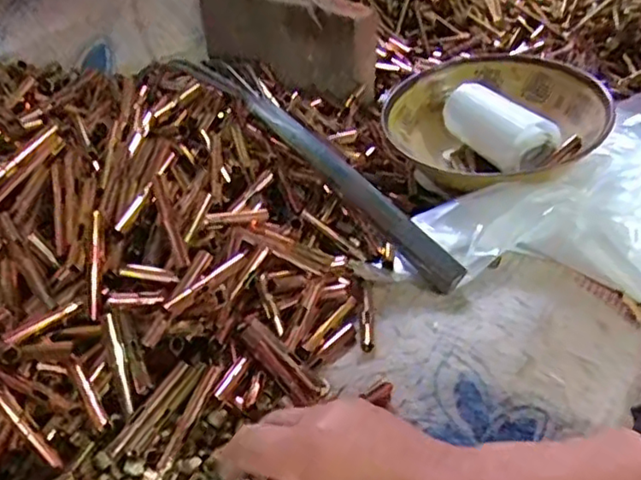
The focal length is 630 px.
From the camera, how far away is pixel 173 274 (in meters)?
0.400

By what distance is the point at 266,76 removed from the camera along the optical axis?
2.498 feet

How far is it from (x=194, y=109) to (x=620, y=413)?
0.400 m

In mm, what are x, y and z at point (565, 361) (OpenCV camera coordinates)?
(168, 84, 433)

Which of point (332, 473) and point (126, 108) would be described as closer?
point (332, 473)

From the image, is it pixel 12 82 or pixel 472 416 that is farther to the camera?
pixel 12 82

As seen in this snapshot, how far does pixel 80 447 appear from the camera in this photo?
36.1cm

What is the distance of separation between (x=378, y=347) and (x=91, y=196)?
0.701 feet

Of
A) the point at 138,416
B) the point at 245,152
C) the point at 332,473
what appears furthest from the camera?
the point at 245,152

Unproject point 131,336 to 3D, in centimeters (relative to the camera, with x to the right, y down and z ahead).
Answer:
(-11.6, 6.0, 38.8)

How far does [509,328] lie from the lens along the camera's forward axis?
0.435 m

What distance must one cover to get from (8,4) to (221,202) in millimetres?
352

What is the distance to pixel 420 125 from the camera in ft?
1.983

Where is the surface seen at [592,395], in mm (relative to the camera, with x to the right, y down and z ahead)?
(183, 104, 423)

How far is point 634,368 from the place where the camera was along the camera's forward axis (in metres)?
0.452

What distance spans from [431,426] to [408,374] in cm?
3.8

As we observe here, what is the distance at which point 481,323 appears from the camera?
43.8cm

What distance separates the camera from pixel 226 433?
0.381 meters

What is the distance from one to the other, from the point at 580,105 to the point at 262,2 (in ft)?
1.205

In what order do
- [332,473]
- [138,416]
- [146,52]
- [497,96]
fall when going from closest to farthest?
[332,473]
[138,416]
[497,96]
[146,52]

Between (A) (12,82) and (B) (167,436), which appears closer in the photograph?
(B) (167,436)

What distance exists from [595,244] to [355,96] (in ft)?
1.051

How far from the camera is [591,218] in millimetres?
503
